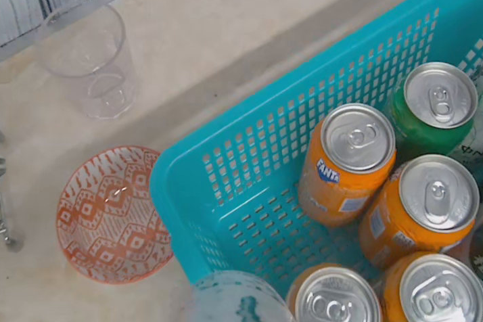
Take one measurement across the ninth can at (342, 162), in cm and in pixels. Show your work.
Physical size ≈ 5.7 cm
Edge pixels: (309, 146), (382, 183)
Size in pixels = √((382 − 309)² + (183 − 146)²) = 82 px
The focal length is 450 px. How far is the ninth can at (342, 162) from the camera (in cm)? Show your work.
Depth = focal length × physical size ÷ size in pixels = 450 × 5.7 ÷ 82 = 31.3 cm
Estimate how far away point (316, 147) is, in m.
0.340
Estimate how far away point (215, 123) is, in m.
0.360
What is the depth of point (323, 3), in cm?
51.4
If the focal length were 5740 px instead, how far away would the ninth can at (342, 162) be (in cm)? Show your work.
Depth = focal length × physical size ÷ size in pixels = 5740 × 5.7 ÷ 82 = 399.0 cm
